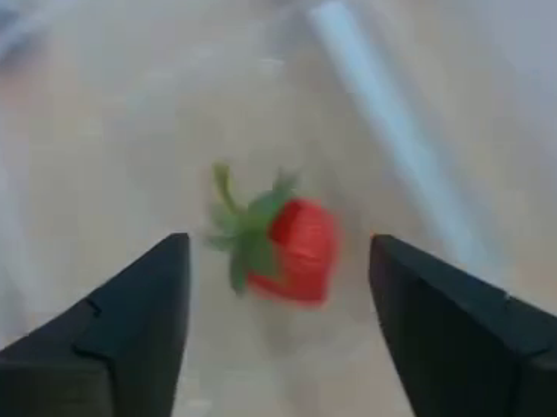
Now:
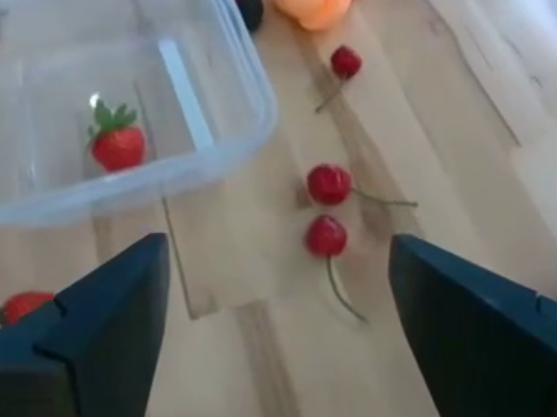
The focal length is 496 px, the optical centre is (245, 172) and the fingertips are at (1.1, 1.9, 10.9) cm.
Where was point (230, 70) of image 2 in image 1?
[477, 48]
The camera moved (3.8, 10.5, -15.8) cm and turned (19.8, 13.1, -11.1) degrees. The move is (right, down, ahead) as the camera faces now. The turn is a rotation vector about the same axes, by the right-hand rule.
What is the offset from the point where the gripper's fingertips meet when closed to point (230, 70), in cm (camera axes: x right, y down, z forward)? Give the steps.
Match in image 1: (477, 48)
Lens distortion: small
With the camera's turn undone = (477, 48) rotated by (-19.8, -13.1, 11.1) degrees = (350, 257)
Shift in y = 257 − 70 = 187 px
Pixels from centre = 257 − 172 = 85 px
Depth = (focal length × move down − pixels from centre × move ahead) / shift = (496 × 10.5 − 85 × (-15.8)) / 187 = (5208 − (-1343)) / 187 = 6551 / 187 = 35.0 cm
Right of the camera = (x − centre x) × depth / focal length = (230 − 245) × 35.0 / 496 = -1.1 cm
Down from the camera = (y − centre y) × depth / focal length = (70 − 172) × 35.0 / 496 = -7.2 cm
Offset = (right, down, depth) − fingertips = (-1.1, -7.2, 35.0) − (1.1, 1.9, 10.9) = (-2.2, -9.1, 24.1) cm
Between the fingers? no
